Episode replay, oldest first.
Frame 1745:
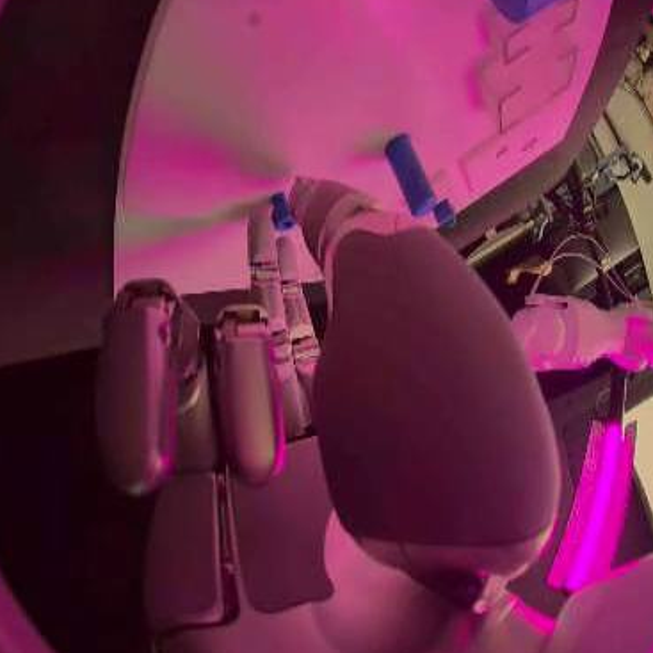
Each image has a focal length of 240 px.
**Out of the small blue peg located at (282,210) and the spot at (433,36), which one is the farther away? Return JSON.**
{"result": "small blue peg located at (282,210)"}

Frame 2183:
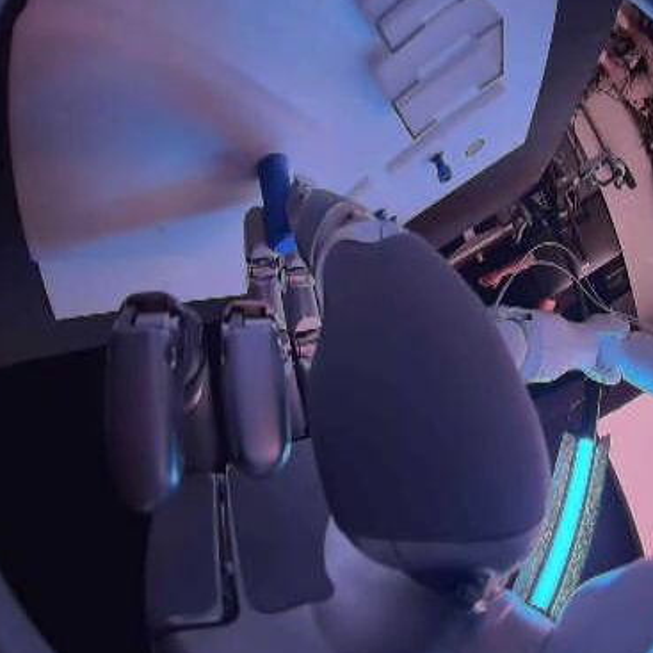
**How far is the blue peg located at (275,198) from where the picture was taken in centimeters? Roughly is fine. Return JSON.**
{"result_cm": 11}

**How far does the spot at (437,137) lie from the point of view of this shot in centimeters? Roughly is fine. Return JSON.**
{"result_cm": 15}

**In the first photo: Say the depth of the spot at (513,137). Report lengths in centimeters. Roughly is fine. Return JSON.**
{"result_cm": 15}

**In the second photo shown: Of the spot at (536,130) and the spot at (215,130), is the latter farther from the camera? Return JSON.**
{"result": false}

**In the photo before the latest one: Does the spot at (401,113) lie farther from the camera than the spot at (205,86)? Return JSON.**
{"result": true}

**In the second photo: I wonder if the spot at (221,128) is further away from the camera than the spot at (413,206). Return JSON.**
{"result": false}

